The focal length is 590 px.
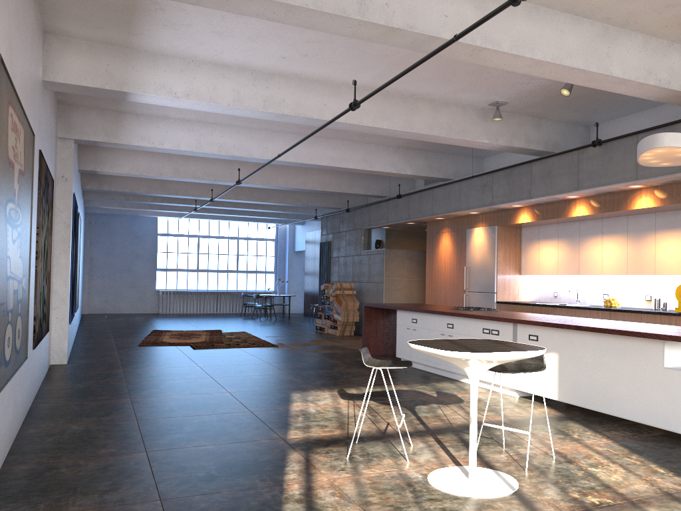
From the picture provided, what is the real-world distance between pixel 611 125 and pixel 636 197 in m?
1.69

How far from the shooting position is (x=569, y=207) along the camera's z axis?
30.4ft

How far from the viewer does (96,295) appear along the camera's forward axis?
21.1 metres

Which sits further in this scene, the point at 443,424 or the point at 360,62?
the point at 360,62

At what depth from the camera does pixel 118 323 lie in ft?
55.4

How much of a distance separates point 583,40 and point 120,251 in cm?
1926

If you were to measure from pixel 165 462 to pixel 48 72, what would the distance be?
14.8 feet

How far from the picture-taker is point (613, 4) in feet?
17.8

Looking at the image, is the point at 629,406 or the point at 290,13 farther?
the point at 629,406

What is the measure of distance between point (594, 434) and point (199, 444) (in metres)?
3.53

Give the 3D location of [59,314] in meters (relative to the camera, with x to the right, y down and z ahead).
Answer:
(-4.70, 0.71, 9.04)

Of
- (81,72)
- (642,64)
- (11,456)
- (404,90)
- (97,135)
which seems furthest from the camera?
(97,135)

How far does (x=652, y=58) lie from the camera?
6107 mm

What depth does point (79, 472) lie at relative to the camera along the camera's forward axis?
162 inches

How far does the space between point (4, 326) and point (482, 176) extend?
816cm

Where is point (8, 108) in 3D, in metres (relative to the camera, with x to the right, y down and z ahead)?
(-2.41, -1.08, 3.97)

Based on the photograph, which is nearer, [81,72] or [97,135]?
[81,72]

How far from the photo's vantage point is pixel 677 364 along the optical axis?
17.5ft

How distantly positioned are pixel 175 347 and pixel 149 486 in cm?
793

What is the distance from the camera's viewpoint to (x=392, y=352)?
36.2 feet

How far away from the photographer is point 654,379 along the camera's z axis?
535 centimetres

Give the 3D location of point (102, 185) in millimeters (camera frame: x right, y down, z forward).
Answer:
(-6453, -2038, 14455)

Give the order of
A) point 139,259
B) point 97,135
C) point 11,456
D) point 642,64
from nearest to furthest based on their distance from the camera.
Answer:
point 11,456
point 642,64
point 97,135
point 139,259
